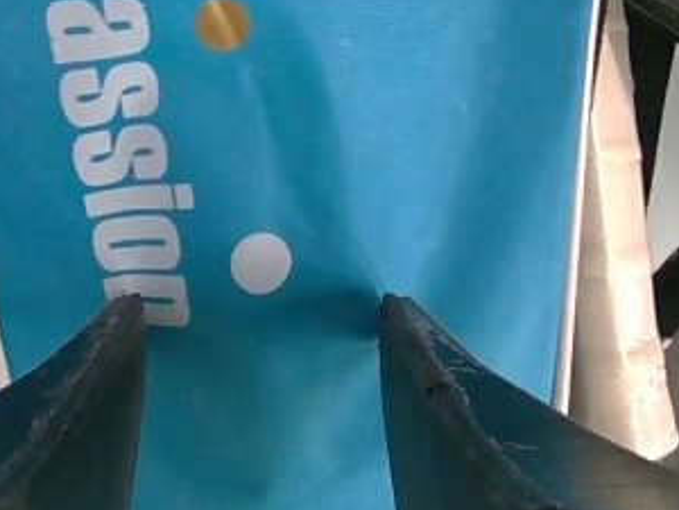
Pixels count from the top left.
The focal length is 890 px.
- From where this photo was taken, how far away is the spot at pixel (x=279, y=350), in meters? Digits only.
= 0.152
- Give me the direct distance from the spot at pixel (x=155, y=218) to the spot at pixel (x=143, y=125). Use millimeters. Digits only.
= 15
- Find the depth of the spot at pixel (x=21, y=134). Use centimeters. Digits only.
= 13.4
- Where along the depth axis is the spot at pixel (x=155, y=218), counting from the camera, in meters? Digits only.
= 0.140
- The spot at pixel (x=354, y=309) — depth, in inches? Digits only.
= 6.0
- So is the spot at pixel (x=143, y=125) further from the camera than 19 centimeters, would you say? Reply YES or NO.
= NO
